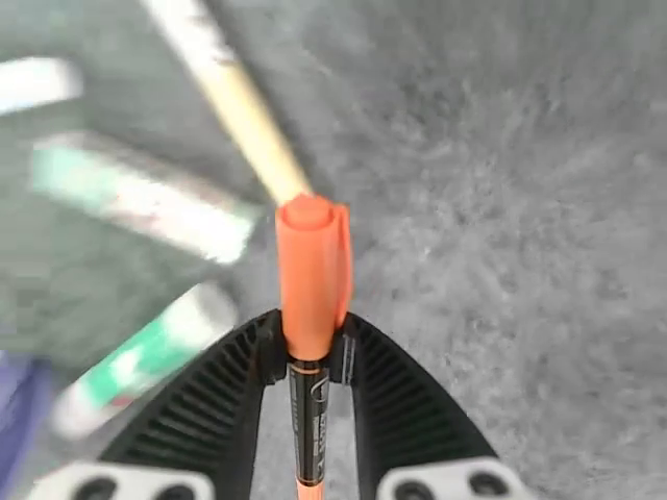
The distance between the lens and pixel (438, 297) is 0.172 metres.
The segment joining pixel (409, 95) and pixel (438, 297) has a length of 0.073 metres.
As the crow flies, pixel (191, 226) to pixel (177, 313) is 0.031 metres.
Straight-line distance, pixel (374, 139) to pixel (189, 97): 0.056 metres.
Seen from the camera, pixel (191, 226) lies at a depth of 0.144 metres.
